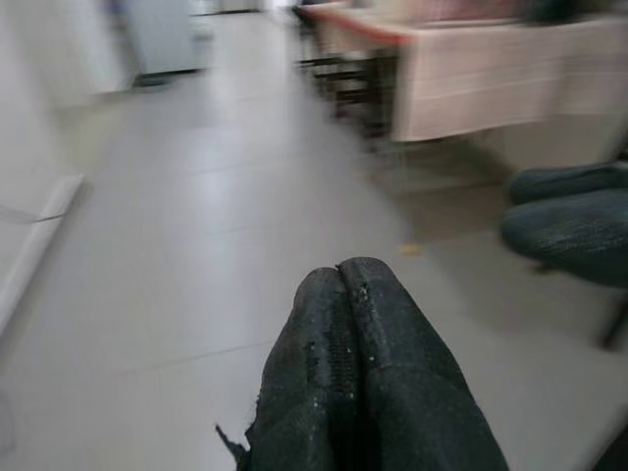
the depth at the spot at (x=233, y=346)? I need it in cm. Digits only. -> 96.3
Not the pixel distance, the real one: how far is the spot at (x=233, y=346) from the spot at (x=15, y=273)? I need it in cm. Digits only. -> 63.4
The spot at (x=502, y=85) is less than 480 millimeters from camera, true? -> no
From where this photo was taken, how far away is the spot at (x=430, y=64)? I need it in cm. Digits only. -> 79.7
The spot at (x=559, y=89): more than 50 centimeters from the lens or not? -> yes
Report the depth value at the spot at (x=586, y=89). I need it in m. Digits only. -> 0.911
